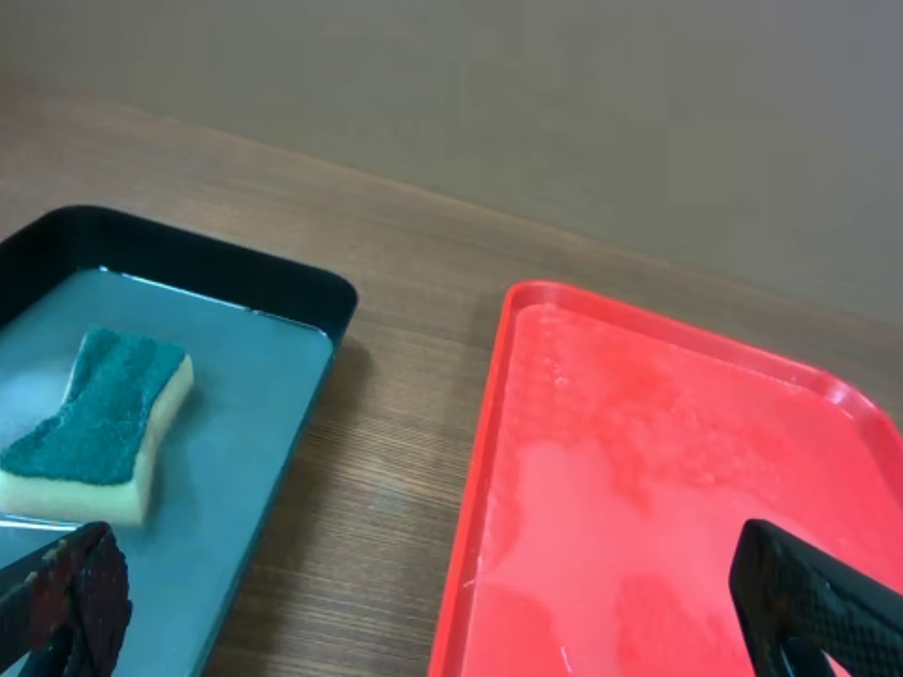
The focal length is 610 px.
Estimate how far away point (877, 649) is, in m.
0.065
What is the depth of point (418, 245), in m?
0.513
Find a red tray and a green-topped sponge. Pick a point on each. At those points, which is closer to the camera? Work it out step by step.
Red tray: at (665, 433), depth ≈ 39.2 cm
Green-topped sponge: at (76, 469), depth ≈ 23.7 cm
Depths: 23.7 < 39.2
Closer to the camera: green-topped sponge
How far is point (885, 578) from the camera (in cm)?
33.9
